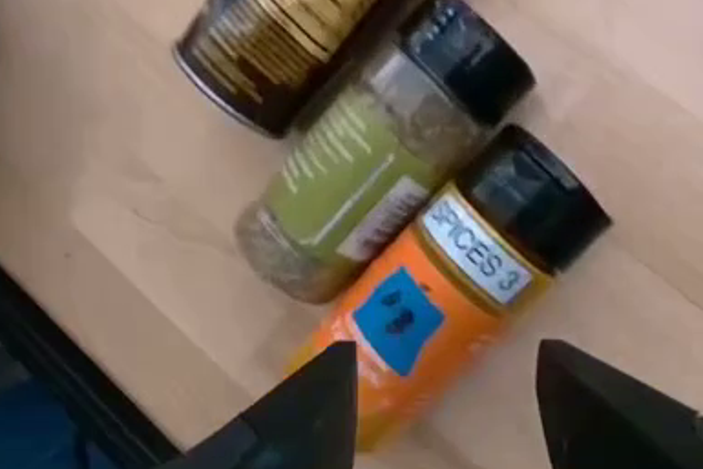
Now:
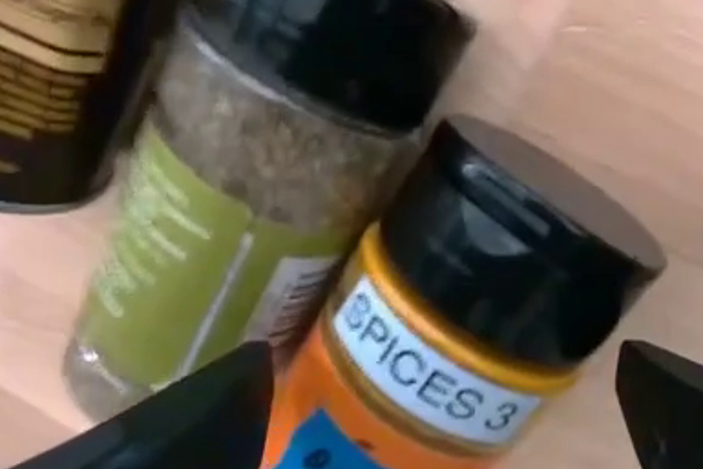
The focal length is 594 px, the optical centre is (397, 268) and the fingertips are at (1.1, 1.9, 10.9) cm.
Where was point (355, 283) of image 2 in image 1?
[440, 198]
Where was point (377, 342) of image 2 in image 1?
[449, 224]
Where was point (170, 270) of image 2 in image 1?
[339, 167]
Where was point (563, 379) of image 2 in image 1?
[546, 276]
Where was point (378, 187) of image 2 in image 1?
[463, 153]
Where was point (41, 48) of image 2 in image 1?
[308, 40]
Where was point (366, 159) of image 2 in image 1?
[463, 135]
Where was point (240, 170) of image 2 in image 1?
[399, 120]
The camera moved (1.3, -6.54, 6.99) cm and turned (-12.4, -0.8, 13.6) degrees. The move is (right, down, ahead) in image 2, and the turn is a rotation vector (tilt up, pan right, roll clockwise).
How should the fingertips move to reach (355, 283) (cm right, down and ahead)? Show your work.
In image 1: (440, 198)
Lens distortion: small
With the camera's turn undone = (440, 198) rotated by (12.4, 0.8, -13.6) degrees = (416, 53)
Shift in y = 53 − 283 = -230 px
Pixels from centre = 53 − 268 = -215 px
Depth = (focal length × move down − pixels from centre × move ahead) / shift = (594 × (-6.54) − (-215) × 6.99) / (-230) = (-3884.76 − (-1502.85)) / (-230) = -2381.91 / (-230) = 10.4 cm
Right of the camera = (x − centre x) × depth / focal length = (355 − 397) × 10.4 / 594 = -0.7 cm
Down from the camera = (y − centre y) × depth / focal length = (283 − 268) × 10.4 / 594 = 0.3 cm
Offset = (right, down, depth) − fingertips = (-0.7, 0.3, 10.4) − (1.1, 1.9, 10.9) = (-1.8, -1.6, -0.5) cm
Is that point where the fingertips would close? maybe
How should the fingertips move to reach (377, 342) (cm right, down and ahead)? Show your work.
In image 1: (449, 224)
Lens distortion: small
With the camera's turn undone = (449, 224) rotated by (12.4, 0.8, -13.6) degrees = (432, 79)
Shift in y = 79 − 342 = -263 px
Pixels from centre = 79 − 268 = -189 px
Depth = (focal length × move down − pixels from centre × move ahead) / shift = (594 × (-6.54) − (-189) × 6.99) / (-263) = (-3884.76 − (-1321.11)) / (-263) = -2563.65 / (-263) = 9.7 cm
Right of the camera = (x − centre x) × depth / focal length = (377 − 397) × 9.7 / 594 = -0.3 cm
Down from the camera = (y − centre y) × depth / focal length = (342 − 268) × 9.7 / 594 = 1.2 cm
Offset = (right, down, depth) − fingertips = (-0.3, 1.2, 9.7) − (1.1, 1.9, 10.9) = (-1.4, -0.7, -1.2) cm
Is that point where the fingertips would close? maybe
